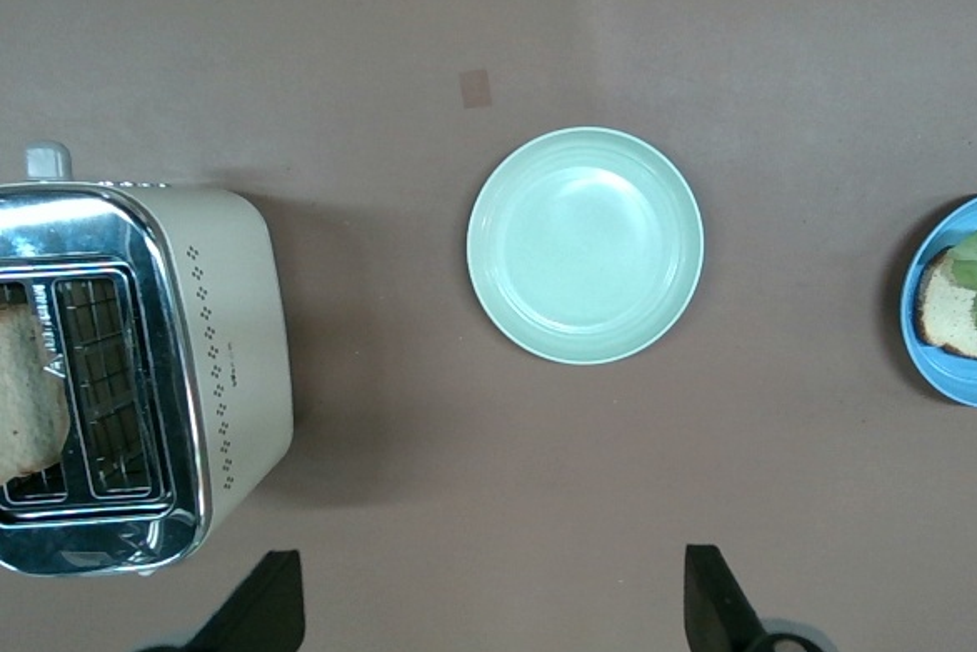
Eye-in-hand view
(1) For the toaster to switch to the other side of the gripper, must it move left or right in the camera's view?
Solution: right
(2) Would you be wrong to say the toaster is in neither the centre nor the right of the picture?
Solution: no
